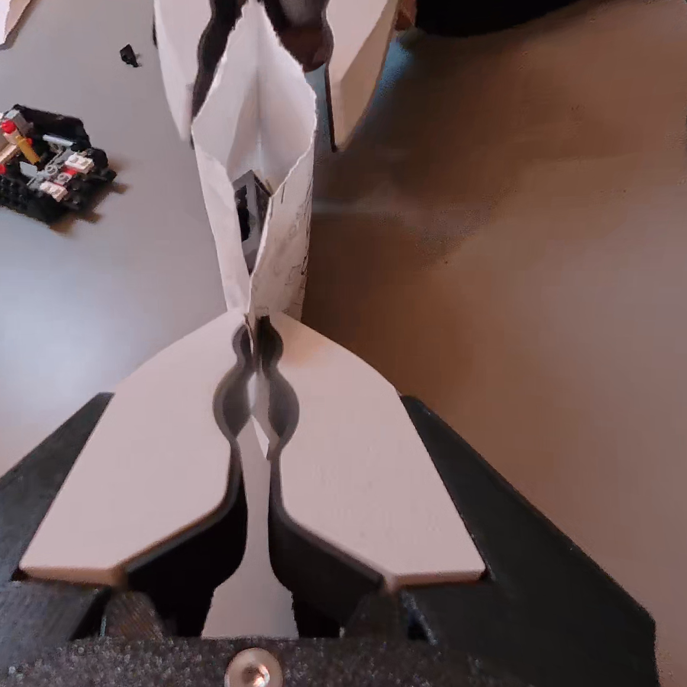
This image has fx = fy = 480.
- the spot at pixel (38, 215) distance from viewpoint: 238 millimetres.
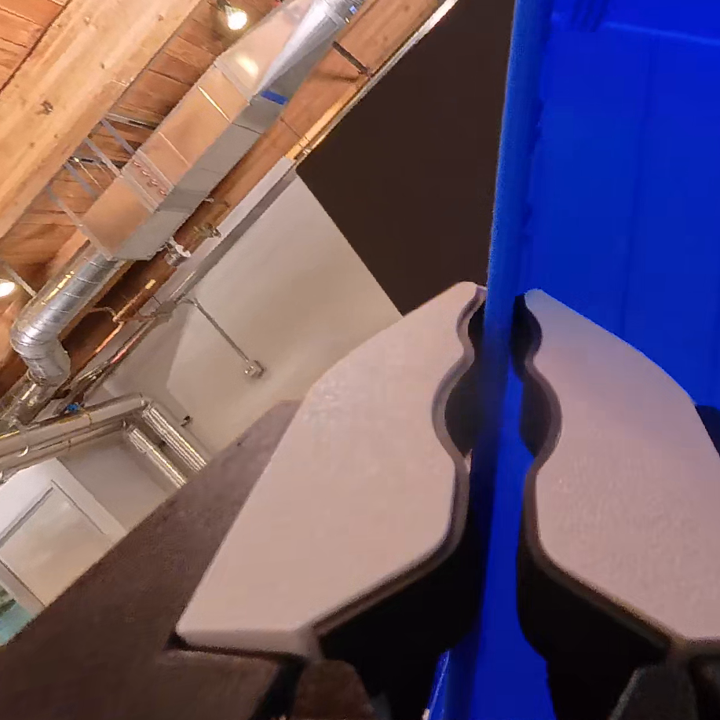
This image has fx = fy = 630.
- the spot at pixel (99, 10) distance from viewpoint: 3221 millimetres.
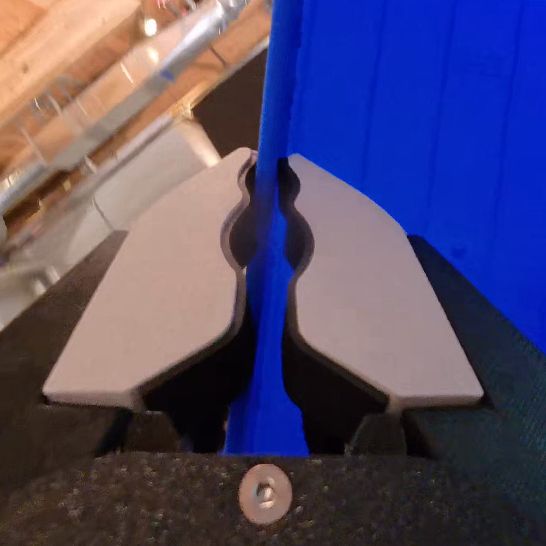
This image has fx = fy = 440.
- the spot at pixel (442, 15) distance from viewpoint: 200 millimetres.
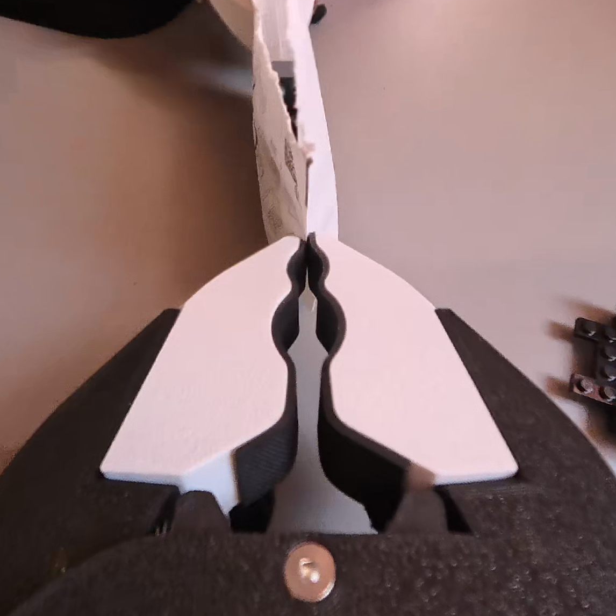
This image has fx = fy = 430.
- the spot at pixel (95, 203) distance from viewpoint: 218 millimetres.
